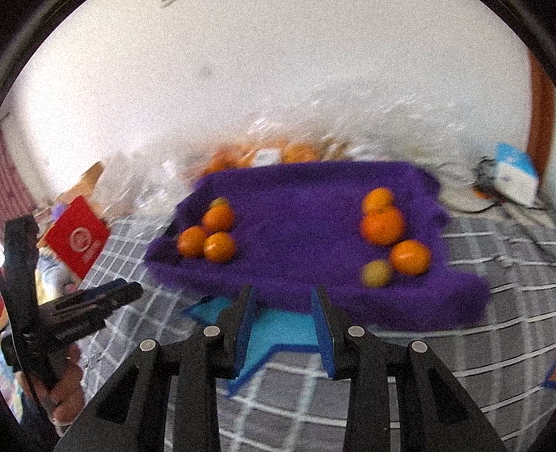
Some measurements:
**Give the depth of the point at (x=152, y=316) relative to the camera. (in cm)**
Maybe 21.3 centimetres.

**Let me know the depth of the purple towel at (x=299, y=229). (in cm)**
I'd estimate 25.5 centimetres.

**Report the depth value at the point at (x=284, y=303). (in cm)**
17.9 centimetres.

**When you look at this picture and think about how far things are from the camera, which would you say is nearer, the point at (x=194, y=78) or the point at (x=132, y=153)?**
the point at (x=194, y=78)

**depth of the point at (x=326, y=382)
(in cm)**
It's 13.6 centimetres away.

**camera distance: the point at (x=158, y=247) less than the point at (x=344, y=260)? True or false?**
False.

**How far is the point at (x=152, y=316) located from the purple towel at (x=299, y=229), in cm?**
roughly 21.1 centimetres

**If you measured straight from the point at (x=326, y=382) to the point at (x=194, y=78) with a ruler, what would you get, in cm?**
Straight line: 61.0 centimetres.

